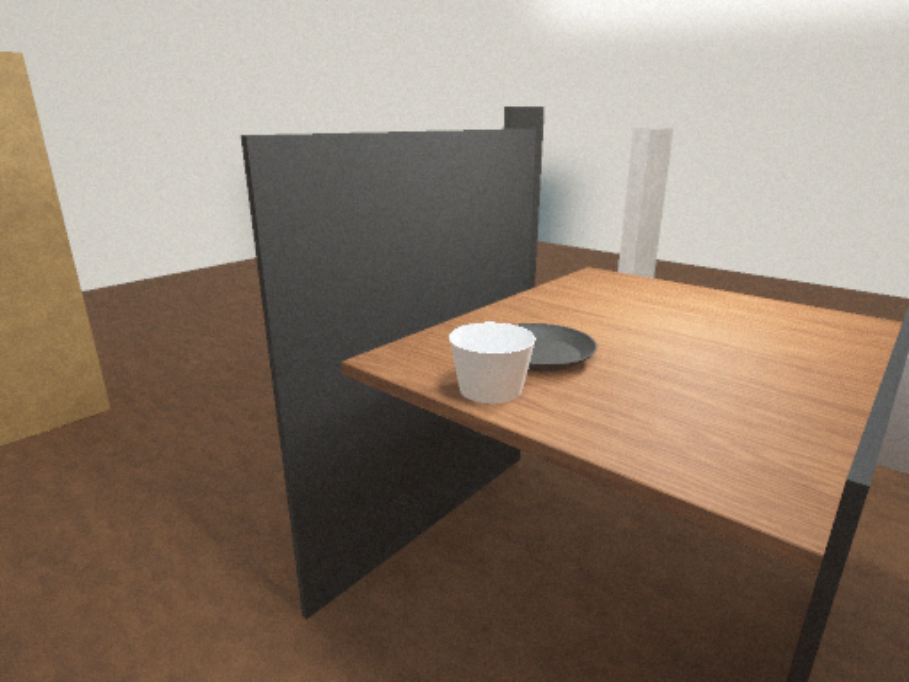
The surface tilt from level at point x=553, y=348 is 1 deg.
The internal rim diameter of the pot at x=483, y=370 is 14.3 cm.
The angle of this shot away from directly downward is 69 deg.
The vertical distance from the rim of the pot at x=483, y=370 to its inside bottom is 9.7 cm.
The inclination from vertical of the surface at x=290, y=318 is 0 deg.
